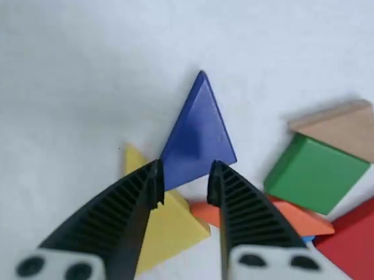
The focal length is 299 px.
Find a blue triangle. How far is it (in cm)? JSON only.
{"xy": [197, 131], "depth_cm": 14.4}
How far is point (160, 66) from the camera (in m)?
0.133
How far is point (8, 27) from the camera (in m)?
0.128
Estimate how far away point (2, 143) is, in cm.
15.3
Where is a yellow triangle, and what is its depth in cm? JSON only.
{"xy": [167, 224], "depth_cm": 16.9}
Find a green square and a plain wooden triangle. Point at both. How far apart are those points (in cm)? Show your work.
Green square: at (316, 174), depth ~ 14.6 cm
Plain wooden triangle: at (343, 127), depth ~ 13.6 cm
Gap in the image plane ~ 2.4 cm
Depth gap = 14.6 - 13.6 = 1.0 cm
Straight-line distance = sqrt(gap in the image plane**2 + depth gap**2) = sqrt(2.4**2 + 1.0**2) = 2.6 cm
